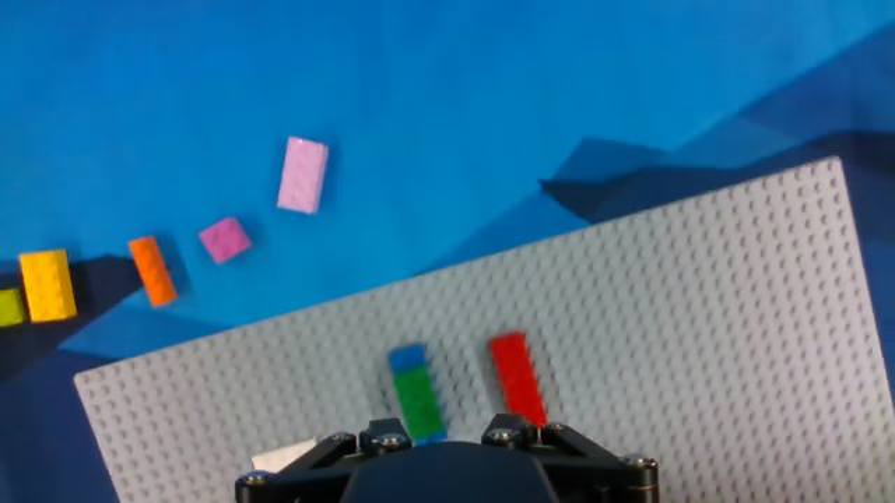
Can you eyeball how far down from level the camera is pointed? Approximately 84°.
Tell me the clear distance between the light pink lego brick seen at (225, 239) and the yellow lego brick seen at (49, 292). Approximately 2.6 in.
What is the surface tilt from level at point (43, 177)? Approximately 0°.
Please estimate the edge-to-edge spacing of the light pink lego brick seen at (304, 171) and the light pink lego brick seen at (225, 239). Approximately 0.8 in.
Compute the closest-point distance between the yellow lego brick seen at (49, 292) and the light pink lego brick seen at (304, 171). Approximately 4.1 in.
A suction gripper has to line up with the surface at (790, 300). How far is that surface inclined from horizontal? Approximately 1°.
